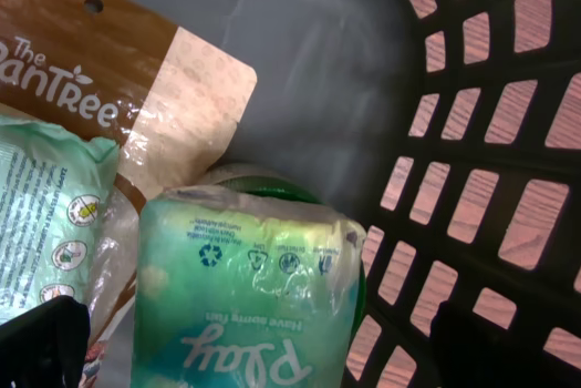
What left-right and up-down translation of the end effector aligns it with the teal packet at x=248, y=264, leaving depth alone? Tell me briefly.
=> Needs 0.1 cm left and 2.4 cm up to point at the teal packet at x=248, y=264.
